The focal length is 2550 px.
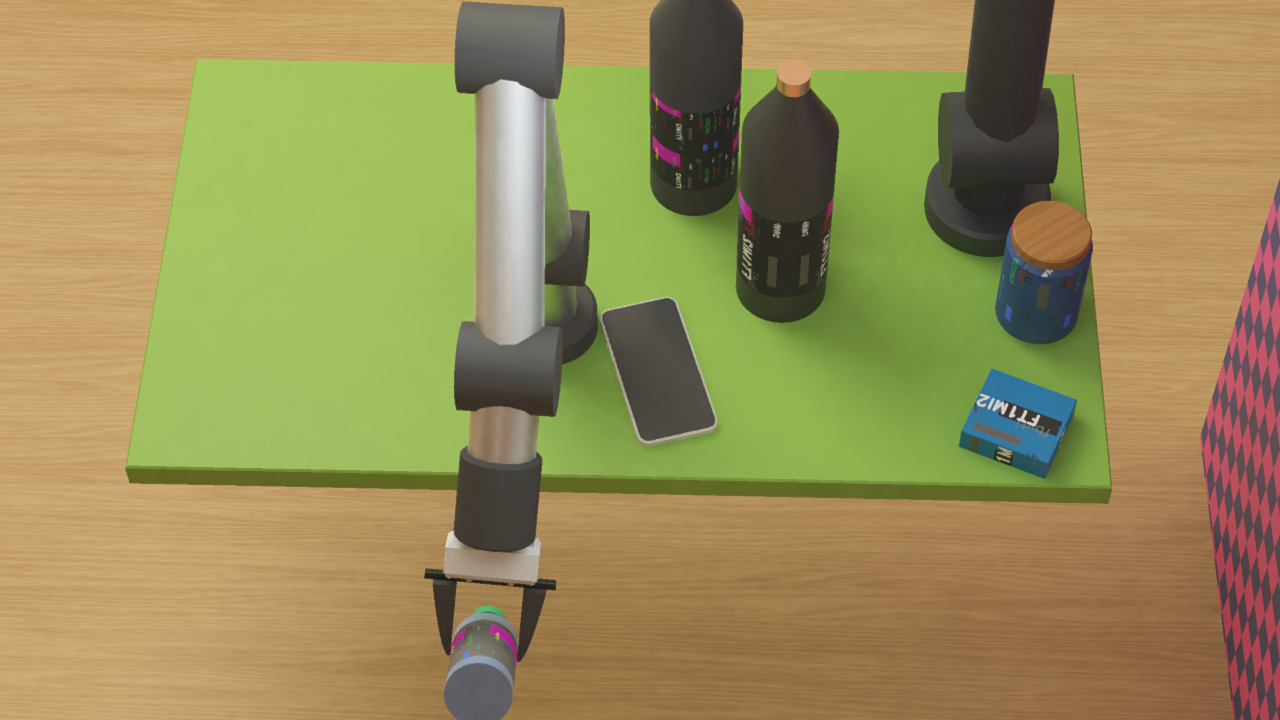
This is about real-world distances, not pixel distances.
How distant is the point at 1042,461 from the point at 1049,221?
22.4 centimetres

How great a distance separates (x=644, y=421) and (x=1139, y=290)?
1163 mm

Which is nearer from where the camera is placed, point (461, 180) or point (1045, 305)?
point (1045, 305)

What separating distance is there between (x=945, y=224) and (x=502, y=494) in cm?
68.0

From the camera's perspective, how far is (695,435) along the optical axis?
2.387 m

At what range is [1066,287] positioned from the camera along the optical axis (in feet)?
7.787

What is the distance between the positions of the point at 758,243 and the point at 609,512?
838 millimetres

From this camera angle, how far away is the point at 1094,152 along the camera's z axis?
11.419ft

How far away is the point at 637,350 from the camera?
8.000 ft

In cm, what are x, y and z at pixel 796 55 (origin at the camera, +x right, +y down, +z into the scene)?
(22.0, -42.8, 358.8)

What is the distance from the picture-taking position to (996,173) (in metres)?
2.425

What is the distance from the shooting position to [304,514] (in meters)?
3.151

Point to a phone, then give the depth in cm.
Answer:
(658,372), 242.3 cm

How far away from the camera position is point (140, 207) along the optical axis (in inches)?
135.27

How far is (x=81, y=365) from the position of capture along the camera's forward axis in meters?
3.284

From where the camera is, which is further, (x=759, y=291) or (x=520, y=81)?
(x=759, y=291)

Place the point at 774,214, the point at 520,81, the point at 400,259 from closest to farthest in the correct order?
1. the point at 520,81
2. the point at 774,214
3. the point at 400,259

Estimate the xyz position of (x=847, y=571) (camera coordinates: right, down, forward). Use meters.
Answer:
(0.252, 0.257, 3.098)
